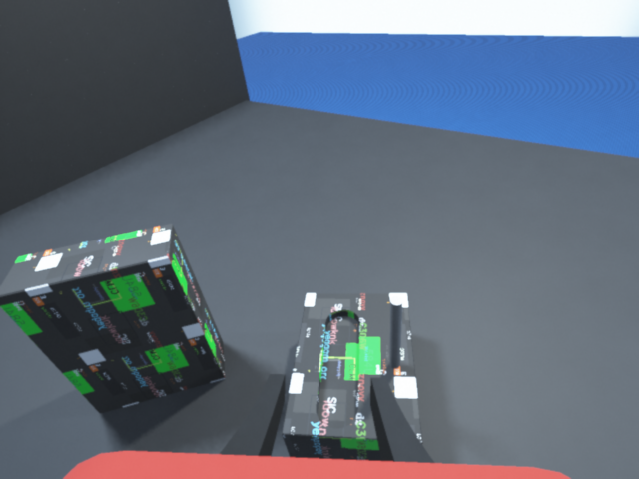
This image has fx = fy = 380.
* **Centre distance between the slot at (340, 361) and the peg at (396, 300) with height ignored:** 3.8 cm
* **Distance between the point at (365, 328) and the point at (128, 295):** 16.8 cm
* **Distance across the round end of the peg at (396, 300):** 0.7 cm
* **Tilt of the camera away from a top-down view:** 52 degrees
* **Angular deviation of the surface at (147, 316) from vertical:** 0 degrees
